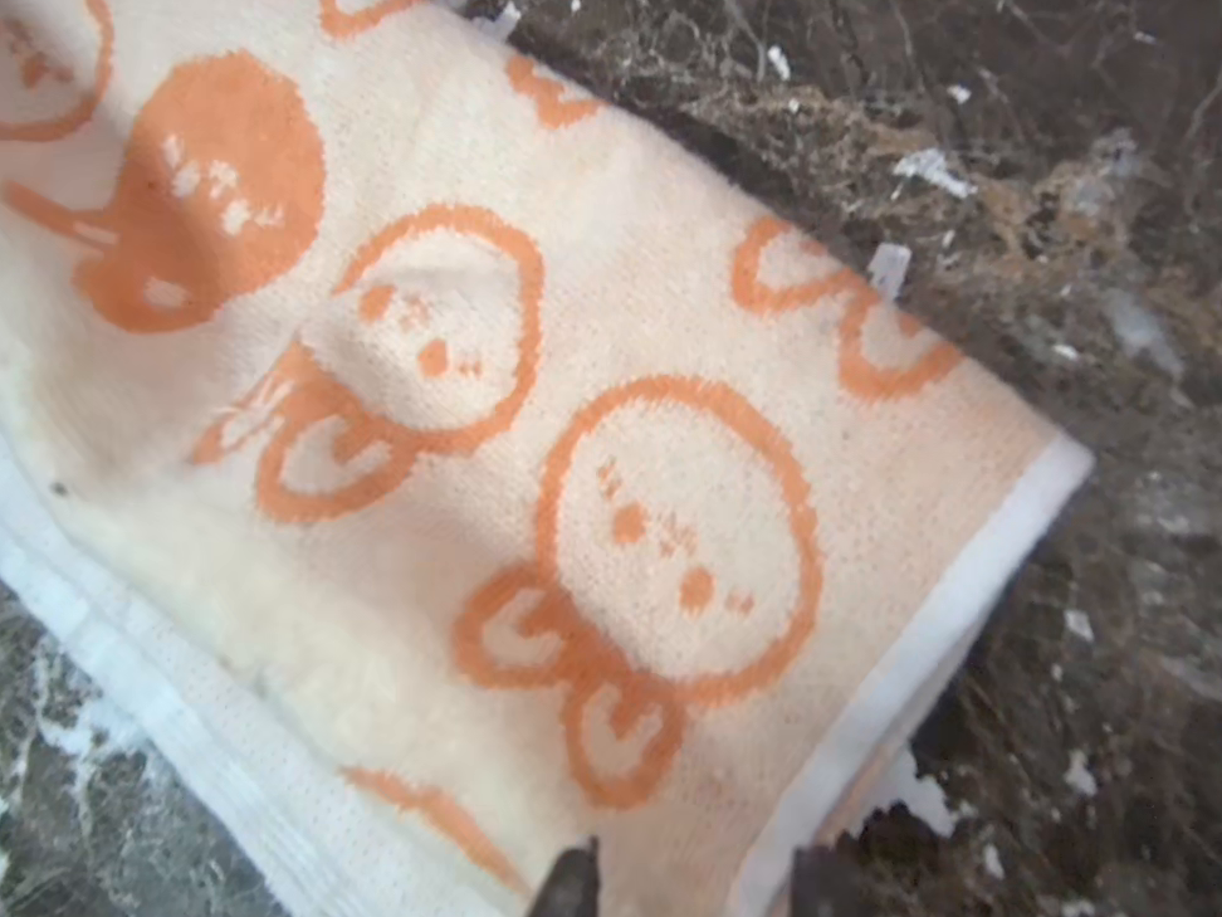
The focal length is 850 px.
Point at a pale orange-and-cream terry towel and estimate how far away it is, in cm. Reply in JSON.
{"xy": [474, 450], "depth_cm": 13.8}
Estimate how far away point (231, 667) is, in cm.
13.6
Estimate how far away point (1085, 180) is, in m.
0.146
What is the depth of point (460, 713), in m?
0.124
